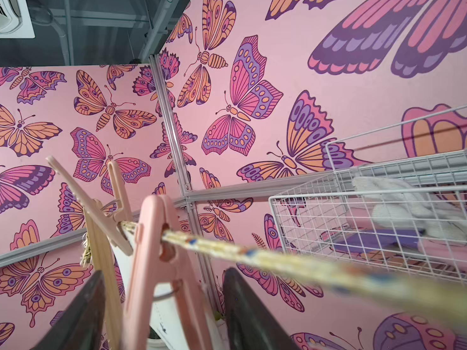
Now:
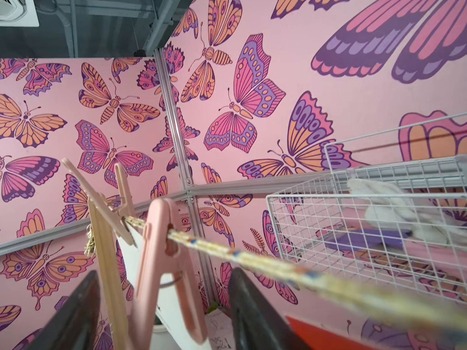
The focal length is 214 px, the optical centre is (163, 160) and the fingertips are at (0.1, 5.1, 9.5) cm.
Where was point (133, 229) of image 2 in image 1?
[130, 235]
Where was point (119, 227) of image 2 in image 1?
[114, 233]
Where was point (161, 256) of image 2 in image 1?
[154, 261]
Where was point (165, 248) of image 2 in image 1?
[161, 252]
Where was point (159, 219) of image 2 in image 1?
[151, 218]
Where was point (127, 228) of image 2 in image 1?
[124, 235]
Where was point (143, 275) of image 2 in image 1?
[134, 282]
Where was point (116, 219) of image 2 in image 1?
[110, 225]
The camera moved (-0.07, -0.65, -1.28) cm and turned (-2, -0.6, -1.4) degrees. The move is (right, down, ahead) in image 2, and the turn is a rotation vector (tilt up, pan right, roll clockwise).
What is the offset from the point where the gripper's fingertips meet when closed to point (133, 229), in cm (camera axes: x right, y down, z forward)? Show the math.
In image 1: (130, 235)
Lens distortion: small
Without the rotation = (130, 235) rotated by (2, 0.6, 1.4) degrees = (131, 226)
Disparity in y = 226 - 229 = -3 px, too small to triangulate
Depth ≈ 14.3 cm
Right of the camera ≈ -2.0 cm
Down from the camera ≈ 4.3 cm
From the fingertips = (right, down, depth) - fingertips = (-2.0, 4.3, 14.3) - (0.1, 5.1, 9.5) = (-2.1, -0.8, 4.8) cm
Between the fingers? no
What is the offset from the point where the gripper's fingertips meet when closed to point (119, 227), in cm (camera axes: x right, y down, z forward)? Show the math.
In image 1: (114, 233)
Lens distortion: small
Without the rotation = (114, 233) rotated by (2, 0.6, 1.4) degrees = (115, 223)
Disparity in x = 115 - 119 = -4 px, too small to triangulate
Depth ≈ 14.6 cm
Right of the camera ≈ -3.1 cm
Down from the camera ≈ 4.2 cm
From the fingertips = (right, down, depth) - fingertips = (-3.1, 4.2, 14.6) - (0.1, 5.1, 9.5) = (-3.2, -0.9, 5.1) cm
Between the fingers? no
